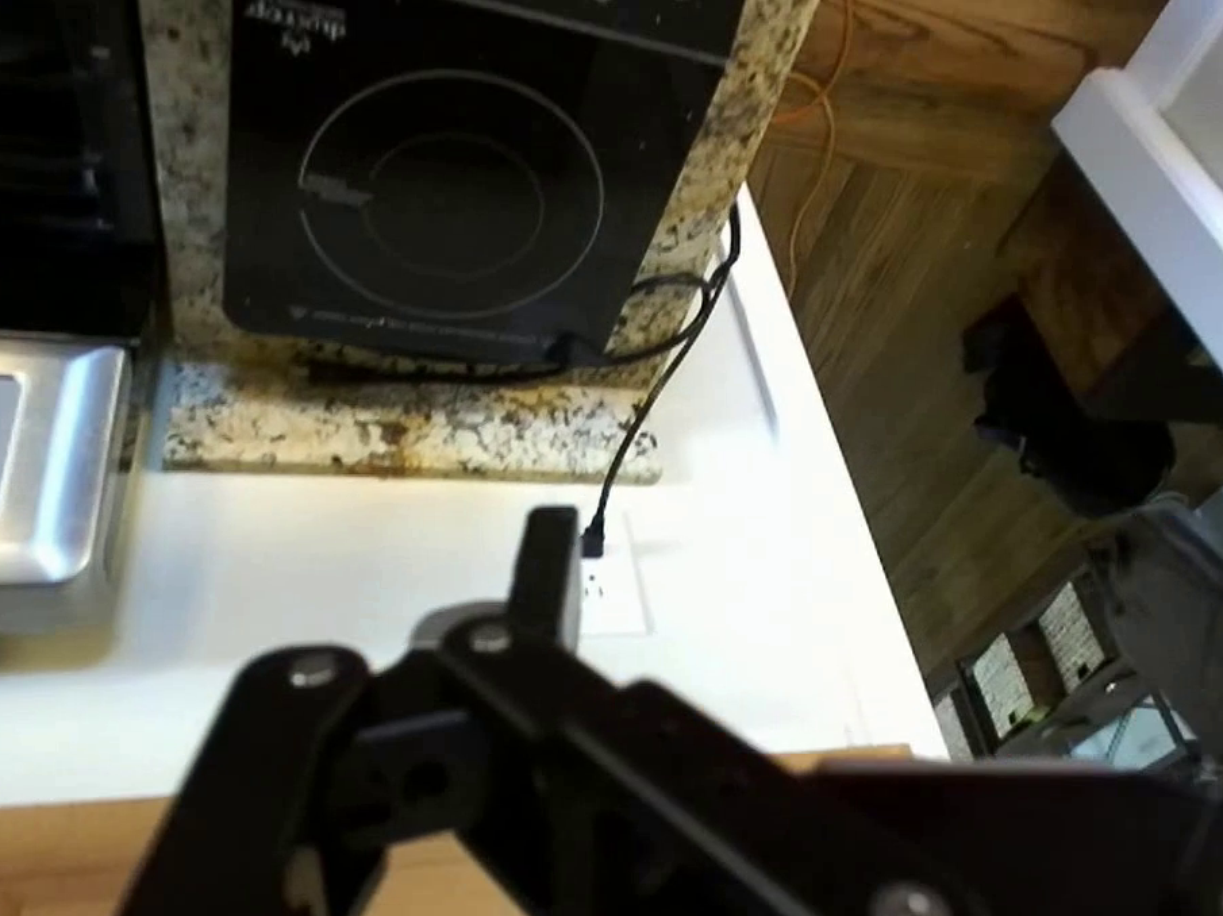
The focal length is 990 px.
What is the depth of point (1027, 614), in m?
3.929
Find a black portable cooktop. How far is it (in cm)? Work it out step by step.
Position in the image: (465, 112)
Endpoints: (230, 169), (681, 169)
Span in the image = 681 - 230 = 451 px
Physical span ≈ 29.8 cm
Distance from the camera = focal length · physical span / span in the image = 990 · 29.8 / 451 = 65.4 cm
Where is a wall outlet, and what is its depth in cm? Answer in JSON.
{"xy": [615, 615], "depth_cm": 82.9}
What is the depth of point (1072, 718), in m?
3.667
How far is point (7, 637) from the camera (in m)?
0.666
